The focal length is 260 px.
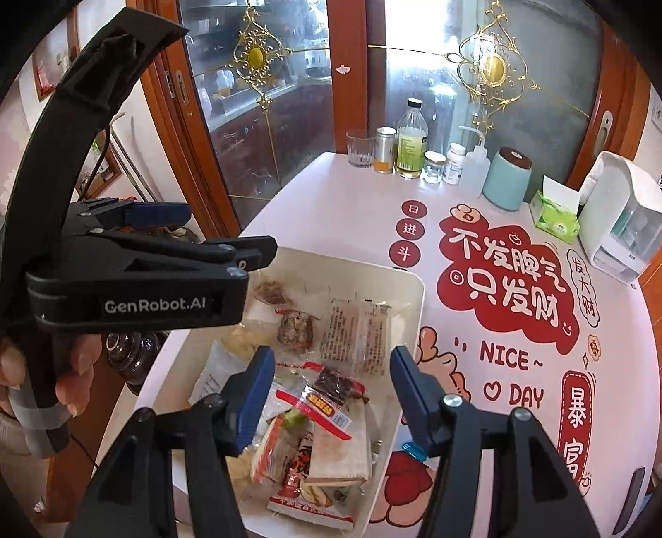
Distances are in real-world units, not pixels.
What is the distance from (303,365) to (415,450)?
0.166 m

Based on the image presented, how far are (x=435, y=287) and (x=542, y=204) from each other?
0.394 m

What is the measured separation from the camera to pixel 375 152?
0.557 meters

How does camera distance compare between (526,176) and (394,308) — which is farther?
(526,176)

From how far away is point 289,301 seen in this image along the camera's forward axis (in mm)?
352

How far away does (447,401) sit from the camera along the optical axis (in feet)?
0.245

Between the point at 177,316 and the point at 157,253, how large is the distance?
3.1 centimetres

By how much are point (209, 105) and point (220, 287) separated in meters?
0.972

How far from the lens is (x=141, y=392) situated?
0.286 metres

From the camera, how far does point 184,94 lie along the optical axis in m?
0.628

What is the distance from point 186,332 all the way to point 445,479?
40.2cm

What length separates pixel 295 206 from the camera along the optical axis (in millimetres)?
513

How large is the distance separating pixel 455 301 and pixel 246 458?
35.0cm

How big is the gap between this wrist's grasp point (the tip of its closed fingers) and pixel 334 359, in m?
0.154

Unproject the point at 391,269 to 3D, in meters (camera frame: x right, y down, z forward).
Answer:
(0.069, -0.018, 0.288)

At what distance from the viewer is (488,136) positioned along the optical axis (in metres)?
0.468

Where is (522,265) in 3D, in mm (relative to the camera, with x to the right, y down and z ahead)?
(372, -38, 393)

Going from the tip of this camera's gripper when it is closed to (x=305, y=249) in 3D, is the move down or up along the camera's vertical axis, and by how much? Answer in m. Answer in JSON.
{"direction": "up", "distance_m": 0.098}

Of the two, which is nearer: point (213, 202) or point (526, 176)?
point (526, 176)

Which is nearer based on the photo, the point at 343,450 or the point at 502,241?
the point at 343,450

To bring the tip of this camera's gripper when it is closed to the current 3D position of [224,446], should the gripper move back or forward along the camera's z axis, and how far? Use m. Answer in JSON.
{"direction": "back", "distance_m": 0.067}

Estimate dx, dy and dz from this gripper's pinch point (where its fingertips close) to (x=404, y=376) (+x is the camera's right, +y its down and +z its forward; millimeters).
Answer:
(29, 2, -31)

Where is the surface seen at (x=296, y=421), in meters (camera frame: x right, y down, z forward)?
(-0.037, 0.142, 0.235)

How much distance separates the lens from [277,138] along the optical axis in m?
0.735

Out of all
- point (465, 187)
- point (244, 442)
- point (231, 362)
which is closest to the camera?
point (244, 442)

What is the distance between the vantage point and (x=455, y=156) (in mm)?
489

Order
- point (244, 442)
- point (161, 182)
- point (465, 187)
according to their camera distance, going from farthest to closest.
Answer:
point (161, 182), point (465, 187), point (244, 442)
